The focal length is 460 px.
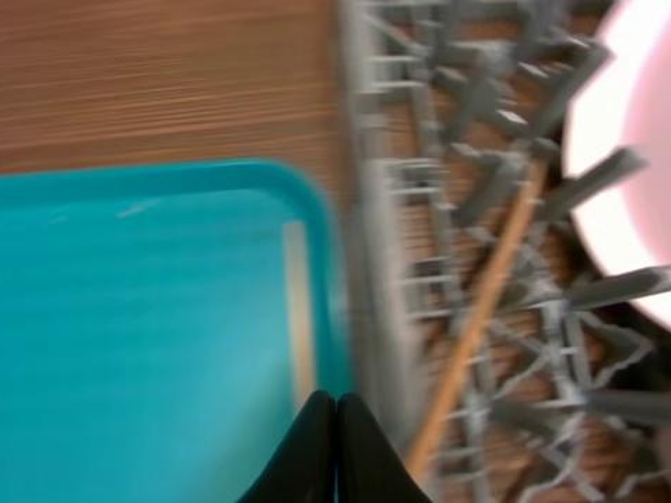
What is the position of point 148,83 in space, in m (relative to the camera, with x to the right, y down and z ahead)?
(-0.126, -0.113, 0.303)

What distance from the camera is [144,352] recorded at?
25.6cm

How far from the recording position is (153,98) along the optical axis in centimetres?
30.0

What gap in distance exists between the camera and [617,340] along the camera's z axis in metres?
0.250

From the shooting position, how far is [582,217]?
0.242 meters

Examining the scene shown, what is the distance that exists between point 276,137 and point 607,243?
0.202m

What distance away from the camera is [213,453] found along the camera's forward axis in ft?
0.797

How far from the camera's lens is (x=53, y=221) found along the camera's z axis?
0.273 metres

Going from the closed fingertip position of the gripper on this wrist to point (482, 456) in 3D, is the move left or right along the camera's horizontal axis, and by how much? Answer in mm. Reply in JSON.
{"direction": "right", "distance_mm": 79}

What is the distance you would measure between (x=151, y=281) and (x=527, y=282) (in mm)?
217

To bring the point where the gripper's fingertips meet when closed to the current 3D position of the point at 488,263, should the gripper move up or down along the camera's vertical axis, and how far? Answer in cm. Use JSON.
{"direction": "up", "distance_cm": 2.8}

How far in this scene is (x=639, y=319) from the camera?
0.820 feet

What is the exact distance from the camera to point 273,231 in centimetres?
27.4

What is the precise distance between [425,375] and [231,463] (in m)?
0.115

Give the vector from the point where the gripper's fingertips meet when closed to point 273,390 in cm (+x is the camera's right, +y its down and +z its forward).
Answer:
(-3.4, 4.3, 15.6)

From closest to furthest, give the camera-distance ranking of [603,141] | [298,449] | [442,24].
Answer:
[298,449], [603,141], [442,24]

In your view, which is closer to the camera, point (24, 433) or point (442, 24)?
point (24, 433)

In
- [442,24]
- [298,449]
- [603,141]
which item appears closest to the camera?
[298,449]

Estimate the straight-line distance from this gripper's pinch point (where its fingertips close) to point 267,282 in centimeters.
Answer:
17.7

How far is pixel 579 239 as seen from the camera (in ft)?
0.878

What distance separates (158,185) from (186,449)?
0.153 m

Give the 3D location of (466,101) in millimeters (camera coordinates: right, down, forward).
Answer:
(81, -93, 280)

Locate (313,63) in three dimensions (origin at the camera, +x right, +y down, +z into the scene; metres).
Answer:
(-0.015, -0.128, 0.309)

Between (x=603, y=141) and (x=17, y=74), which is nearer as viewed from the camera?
(x=603, y=141)

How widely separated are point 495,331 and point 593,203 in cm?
8.7

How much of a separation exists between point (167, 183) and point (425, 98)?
0.567 ft
